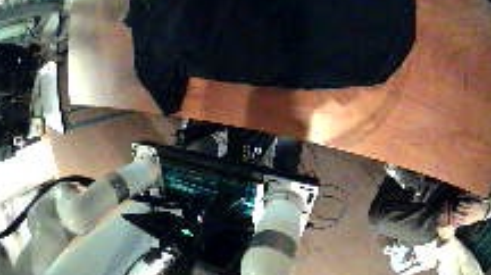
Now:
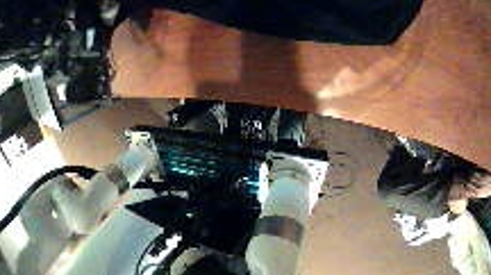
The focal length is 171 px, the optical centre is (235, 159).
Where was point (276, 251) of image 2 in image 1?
[270, 265]
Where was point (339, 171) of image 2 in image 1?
[330, 204]
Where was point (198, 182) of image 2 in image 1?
[195, 201]
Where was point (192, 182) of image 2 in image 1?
[189, 200]
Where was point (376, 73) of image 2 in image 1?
[362, 110]
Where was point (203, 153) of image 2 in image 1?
[204, 172]
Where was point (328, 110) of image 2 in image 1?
[320, 139]
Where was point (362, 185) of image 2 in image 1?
[352, 218]
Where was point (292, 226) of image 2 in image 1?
[286, 243]
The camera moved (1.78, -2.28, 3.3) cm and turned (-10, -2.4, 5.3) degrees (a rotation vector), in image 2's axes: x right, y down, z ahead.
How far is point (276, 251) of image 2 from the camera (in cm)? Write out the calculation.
Same point in image 1: (270, 265)
Lens distortion: too large to triangulate
Estimated depth ≈ 22.9 cm
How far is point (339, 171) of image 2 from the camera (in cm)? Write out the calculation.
Same point in image 1: (330, 204)
Lens distortion: too large to triangulate
Estimated depth ≈ 106.3 cm
